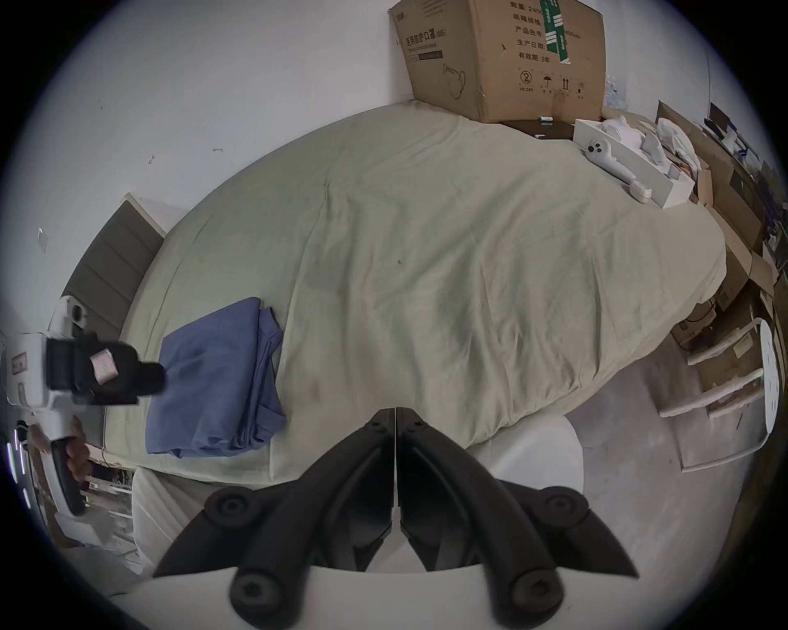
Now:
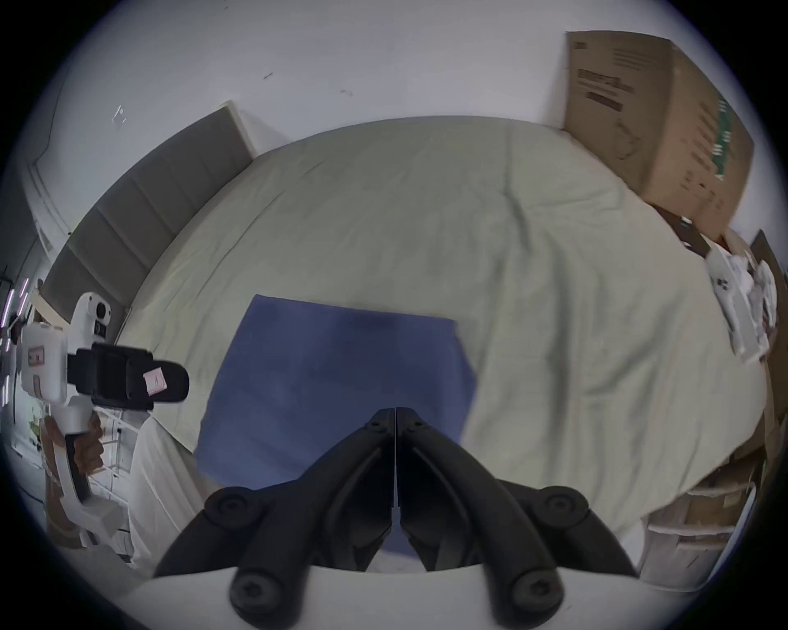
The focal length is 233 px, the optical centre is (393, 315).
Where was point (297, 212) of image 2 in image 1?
[191, 271]
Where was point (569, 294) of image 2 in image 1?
[363, 234]
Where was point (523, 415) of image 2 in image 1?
[318, 343]
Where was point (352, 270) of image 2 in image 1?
[219, 295]
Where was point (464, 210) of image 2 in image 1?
[290, 214]
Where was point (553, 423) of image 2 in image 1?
[345, 340]
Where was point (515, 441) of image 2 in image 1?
[315, 364]
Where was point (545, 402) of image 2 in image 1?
[336, 326]
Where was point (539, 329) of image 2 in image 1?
[330, 274]
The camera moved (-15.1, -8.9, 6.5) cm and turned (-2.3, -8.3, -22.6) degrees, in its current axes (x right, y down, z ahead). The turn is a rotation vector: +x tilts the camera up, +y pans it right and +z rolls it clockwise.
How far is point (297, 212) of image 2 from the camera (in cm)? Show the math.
Same point in image 1: (191, 271)
Lens distortion: too large to triangulate
Depth ≈ 39.2 cm
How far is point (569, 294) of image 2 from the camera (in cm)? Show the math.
Same point in image 1: (363, 234)
Lens distortion: too large to triangulate
Depth ≈ 21.1 cm
